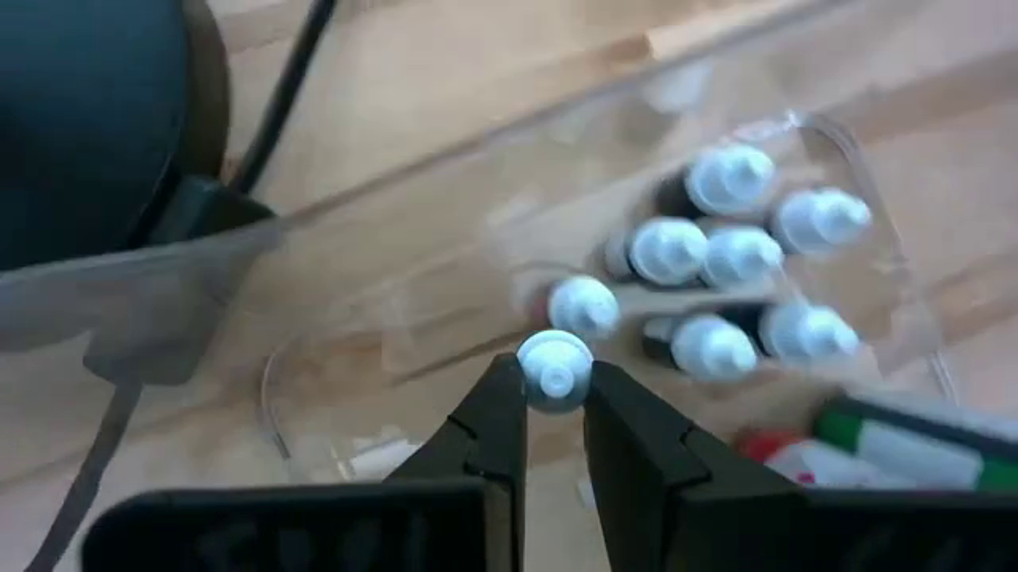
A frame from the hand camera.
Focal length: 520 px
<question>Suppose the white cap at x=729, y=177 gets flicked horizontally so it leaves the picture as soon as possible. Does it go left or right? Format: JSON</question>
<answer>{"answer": "right"}</answer>
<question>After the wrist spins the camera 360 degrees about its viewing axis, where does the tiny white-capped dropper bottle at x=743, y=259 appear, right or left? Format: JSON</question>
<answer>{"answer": "right"}</answer>
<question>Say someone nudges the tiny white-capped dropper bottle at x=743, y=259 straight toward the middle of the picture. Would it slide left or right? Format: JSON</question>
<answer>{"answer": "left"}</answer>
